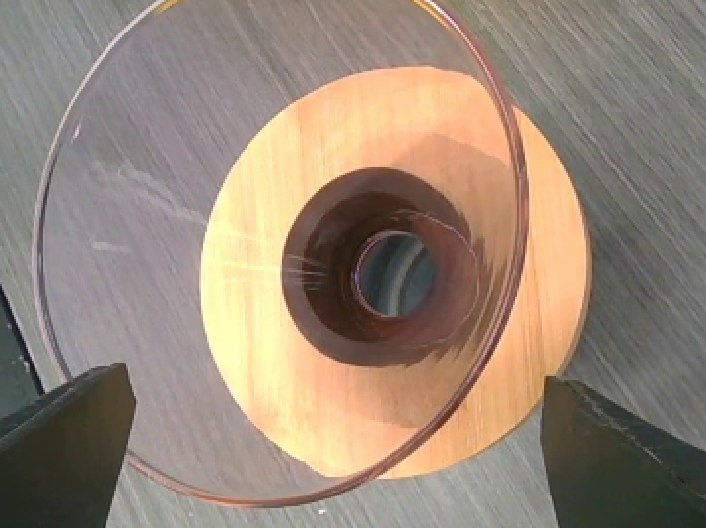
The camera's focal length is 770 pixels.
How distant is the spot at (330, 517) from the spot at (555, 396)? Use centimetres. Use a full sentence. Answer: Between the spot at (555, 396) and the spot at (330, 517), the distance is 25.6cm.
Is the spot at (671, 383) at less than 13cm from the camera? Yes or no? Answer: No.
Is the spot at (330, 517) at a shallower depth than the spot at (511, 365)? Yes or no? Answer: No.
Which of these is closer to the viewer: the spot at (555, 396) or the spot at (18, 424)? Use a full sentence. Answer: Weighing the spot at (555, 396) against the spot at (18, 424) for camera distance, the nearer is the spot at (18, 424).
